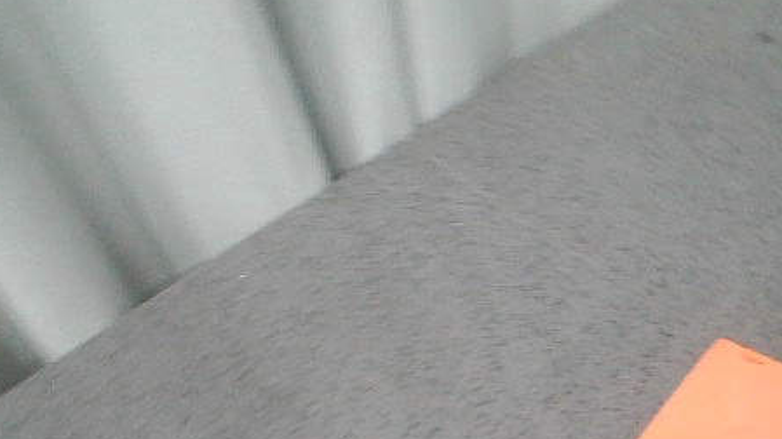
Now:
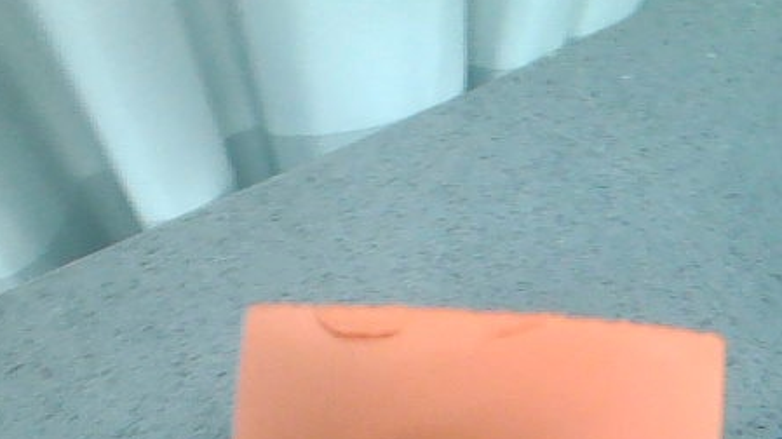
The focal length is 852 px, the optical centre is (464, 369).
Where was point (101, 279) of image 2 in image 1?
[6, 414]
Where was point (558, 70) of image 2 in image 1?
[398, 149]
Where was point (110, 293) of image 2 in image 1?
[13, 423]
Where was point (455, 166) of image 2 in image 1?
[314, 243]
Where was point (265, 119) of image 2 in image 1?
[149, 255]
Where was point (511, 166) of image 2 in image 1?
[363, 229]
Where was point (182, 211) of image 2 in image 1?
[76, 342]
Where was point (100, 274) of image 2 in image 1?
[5, 410]
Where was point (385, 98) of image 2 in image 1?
[242, 205]
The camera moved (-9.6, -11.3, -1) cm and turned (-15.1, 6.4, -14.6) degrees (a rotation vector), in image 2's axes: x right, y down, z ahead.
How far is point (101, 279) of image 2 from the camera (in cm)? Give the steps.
Match in image 1: (6, 414)
Lens distortion: small
Corrected for the turn = (6, 414) rotated by (15.1, -6.4, 14.6) degrees = (-113, 38)
Parallax in y = 38 - 279 = -241 px
Pixels from centre = 38 - 369 = -331 px
Depth = (focal length * move down - pixels from centre * move ahead) / parallax = (852 * (-11.3) - (-331) * (-1)) / (-241) = (-9627.6 - 331) / (-241) = -9958.6 / (-241) = 41.3 cm
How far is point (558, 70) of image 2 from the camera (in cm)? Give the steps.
Match in image 1: (398, 149)
Lens distortion: small
Corrected for the turn = (398, 149) rotated by (15.1, -6.4, 14.6) degrees = (385, -141)
Parallax in y = -141 - 70 = -211 px
Pixels from centre = -141 - 369 = -510 px
Depth = (focal length * move down - pixels from centre * move ahead) / parallax = (852 * (-11.3) - (-510) * (-1)) / (-211) = (-9627.6 - 510) / (-211) = -10137.6 / (-211) = 48.0 cm
